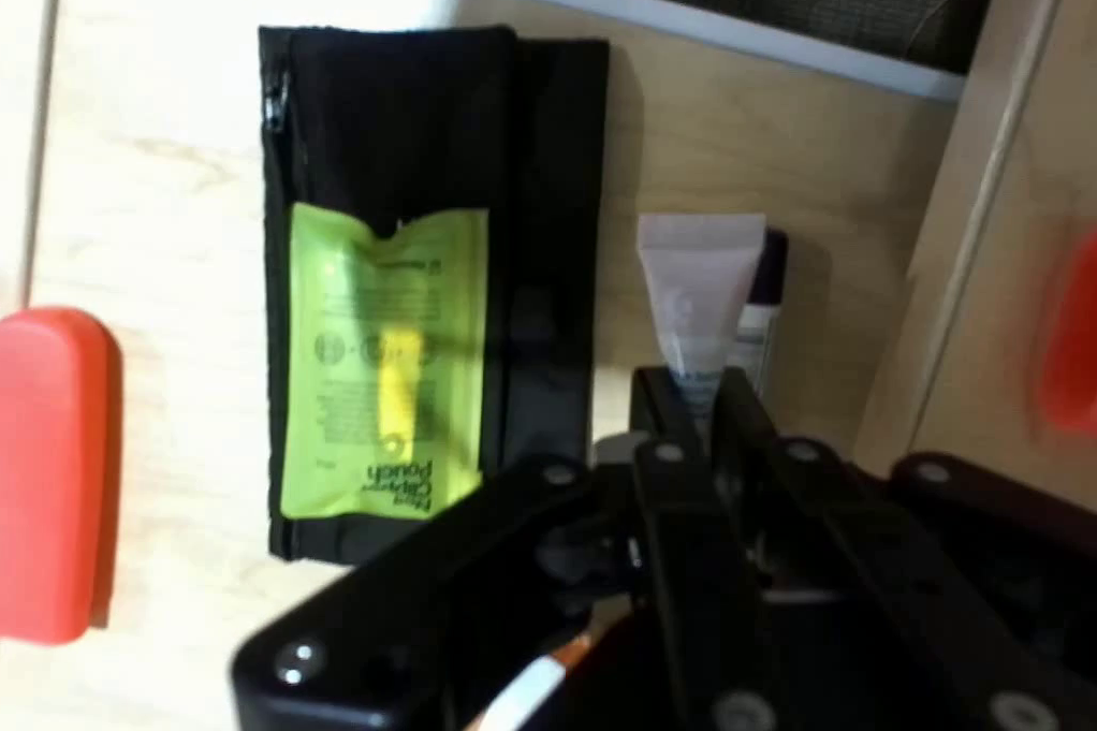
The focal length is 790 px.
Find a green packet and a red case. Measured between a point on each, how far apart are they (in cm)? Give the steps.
Green packet: pixel (388, 367), depth ~ 23.7 cm
Red case: pixel (33, 473), depth ~ 26.1 cm
Difference across the image ~ 12.7 cm
Depth difference = 26.1 - 23.7 = 2.4 cm
Total distance = sqrt(difference across the image**2 + depth difference**2) = sqrt(12.7**2 + 2.4**2) = 12.9 cm
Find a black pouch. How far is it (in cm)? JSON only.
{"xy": [554, 150], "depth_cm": 23.5}
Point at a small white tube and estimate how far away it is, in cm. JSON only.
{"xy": [697, 281], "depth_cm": 16.4}
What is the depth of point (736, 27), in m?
0.232
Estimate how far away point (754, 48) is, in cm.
23.3
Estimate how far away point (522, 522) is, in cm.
10.8
